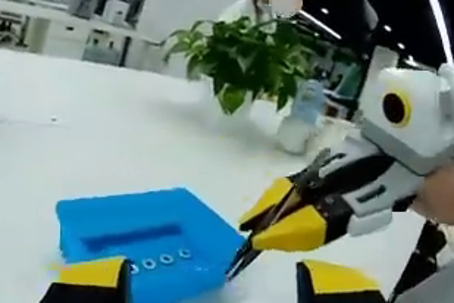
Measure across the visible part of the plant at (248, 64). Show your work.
Actual size ≈ 32.7 cm
Opposite edges: (186, 69), (308, 61)
Size in pixels = √((308 − 186)² + (69 − 61)²) = 122 px
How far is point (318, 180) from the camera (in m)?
0.214
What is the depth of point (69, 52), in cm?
242.1
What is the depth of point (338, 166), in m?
0.221
